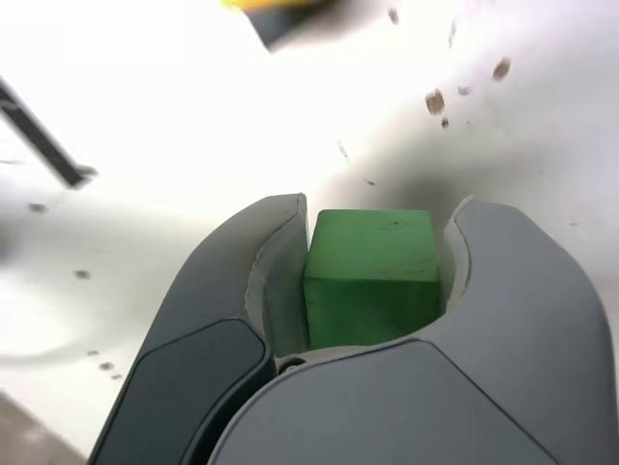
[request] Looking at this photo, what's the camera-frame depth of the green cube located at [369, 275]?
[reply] 105 millimeters
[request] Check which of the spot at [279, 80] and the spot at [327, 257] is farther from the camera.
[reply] The spot at [279, 80]
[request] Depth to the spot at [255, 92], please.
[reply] 243 millimeters
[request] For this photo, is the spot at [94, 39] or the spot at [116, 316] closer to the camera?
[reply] The spot at [94, 39]
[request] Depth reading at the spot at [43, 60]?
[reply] 247 millimeters
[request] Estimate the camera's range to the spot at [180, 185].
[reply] 281 millimeters
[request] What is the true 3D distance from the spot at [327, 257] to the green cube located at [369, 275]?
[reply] 15 millimeters
